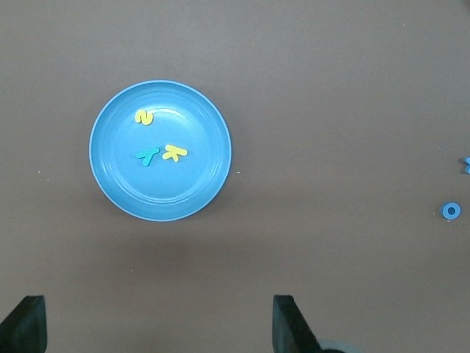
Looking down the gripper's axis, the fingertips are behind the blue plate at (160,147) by 39 centimeters.
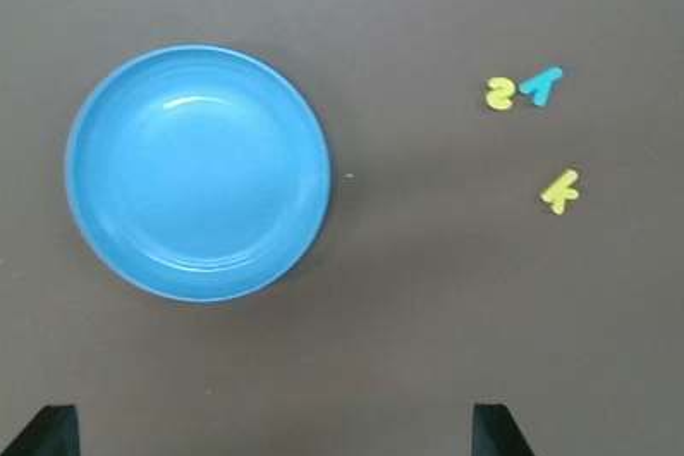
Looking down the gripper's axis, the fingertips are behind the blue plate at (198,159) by 36 centimeters.
